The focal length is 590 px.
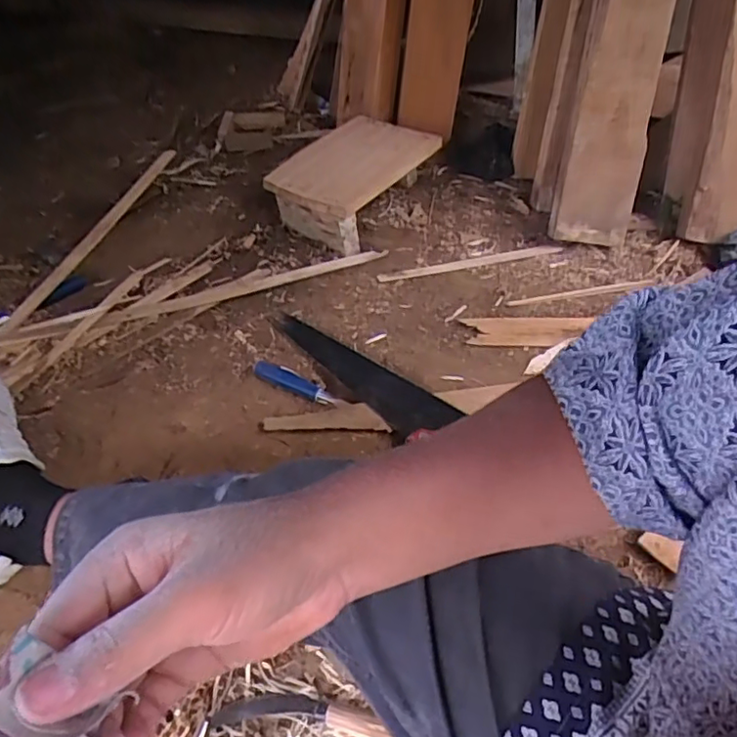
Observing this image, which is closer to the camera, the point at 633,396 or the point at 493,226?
the point at 633,396

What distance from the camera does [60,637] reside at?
0.737ft

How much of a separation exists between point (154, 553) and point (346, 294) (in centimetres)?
81.3

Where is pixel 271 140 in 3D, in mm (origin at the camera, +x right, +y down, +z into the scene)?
(-253, -593, 1543)

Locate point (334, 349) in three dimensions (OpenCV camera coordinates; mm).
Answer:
(-53, -30, 941)

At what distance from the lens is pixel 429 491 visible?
285mm

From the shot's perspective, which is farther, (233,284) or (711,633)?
(233,284)

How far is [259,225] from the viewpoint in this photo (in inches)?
46.63

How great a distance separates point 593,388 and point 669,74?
1595 millimetres

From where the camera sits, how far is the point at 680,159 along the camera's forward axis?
118.8cm

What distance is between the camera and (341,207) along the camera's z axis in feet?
3.42

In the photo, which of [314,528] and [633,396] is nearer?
[314,528]

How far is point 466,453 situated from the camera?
0.989 feet

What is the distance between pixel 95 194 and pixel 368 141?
0.68m

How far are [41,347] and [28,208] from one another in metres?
0.57

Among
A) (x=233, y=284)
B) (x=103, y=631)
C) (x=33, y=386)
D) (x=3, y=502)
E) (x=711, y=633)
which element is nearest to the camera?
(x=103, y=631)

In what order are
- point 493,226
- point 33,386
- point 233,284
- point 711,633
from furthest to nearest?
point 493,226, point 233,284, point 33,386, point 711,633

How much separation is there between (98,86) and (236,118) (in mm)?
512

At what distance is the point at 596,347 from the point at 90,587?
0.29 meters

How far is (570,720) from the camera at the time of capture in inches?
16.28

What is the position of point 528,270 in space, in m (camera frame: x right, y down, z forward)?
(0.292, -0.179, 1.083)

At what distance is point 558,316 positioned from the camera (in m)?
0.98

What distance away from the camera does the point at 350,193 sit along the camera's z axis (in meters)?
1.05
